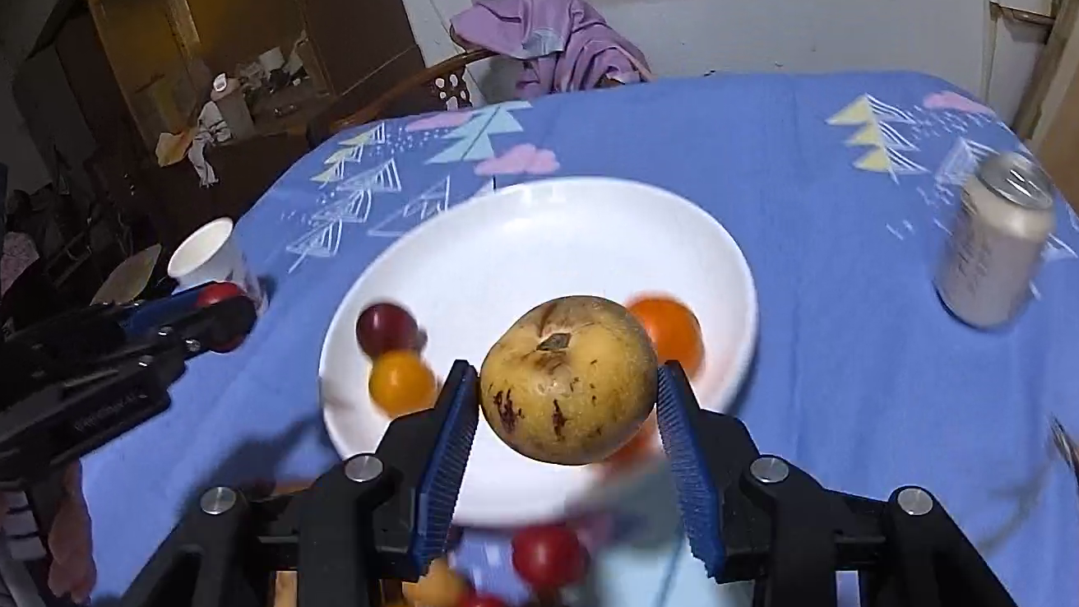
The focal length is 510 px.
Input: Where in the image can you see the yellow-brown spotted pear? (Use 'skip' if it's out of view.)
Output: x=568, y=380
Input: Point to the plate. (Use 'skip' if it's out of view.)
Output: x=550, y=228
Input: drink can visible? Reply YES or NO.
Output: YES
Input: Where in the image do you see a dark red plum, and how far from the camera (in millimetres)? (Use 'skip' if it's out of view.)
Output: x=386, y=328, 282 millimeters
